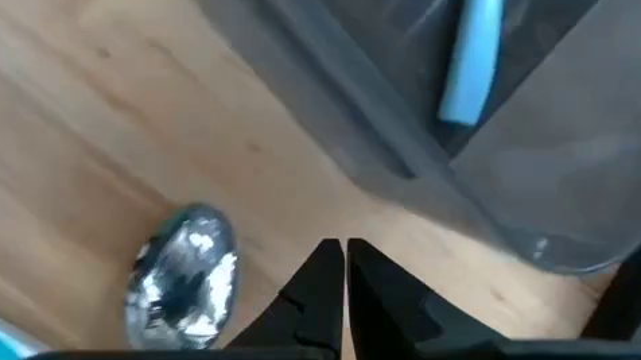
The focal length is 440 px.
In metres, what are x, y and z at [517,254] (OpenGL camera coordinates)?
(0.085, -0.032, -0.190)

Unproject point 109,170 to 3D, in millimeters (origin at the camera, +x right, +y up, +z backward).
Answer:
(-69, 3, -140)

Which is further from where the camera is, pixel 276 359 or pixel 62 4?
pixel 62 4

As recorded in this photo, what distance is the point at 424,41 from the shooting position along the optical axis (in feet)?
0.567

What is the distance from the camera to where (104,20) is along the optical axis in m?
0.139

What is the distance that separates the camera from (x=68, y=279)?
13.7 cm

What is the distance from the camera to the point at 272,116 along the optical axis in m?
0.157

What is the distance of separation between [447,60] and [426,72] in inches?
0.42

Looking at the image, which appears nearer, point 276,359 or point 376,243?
point 276,359

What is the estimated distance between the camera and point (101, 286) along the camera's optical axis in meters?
0.140

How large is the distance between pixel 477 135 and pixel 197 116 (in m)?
0.111

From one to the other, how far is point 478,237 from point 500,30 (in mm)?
83

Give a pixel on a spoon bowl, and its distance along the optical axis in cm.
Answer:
(185, 277), 14.4 cm

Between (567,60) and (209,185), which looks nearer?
(209,185)

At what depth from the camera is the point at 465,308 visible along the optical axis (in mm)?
184

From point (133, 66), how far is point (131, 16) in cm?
1.6

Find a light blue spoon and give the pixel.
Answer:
(471, 35)

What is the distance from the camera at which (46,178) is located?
0.134 metres

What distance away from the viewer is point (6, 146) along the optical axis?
5.15 inches
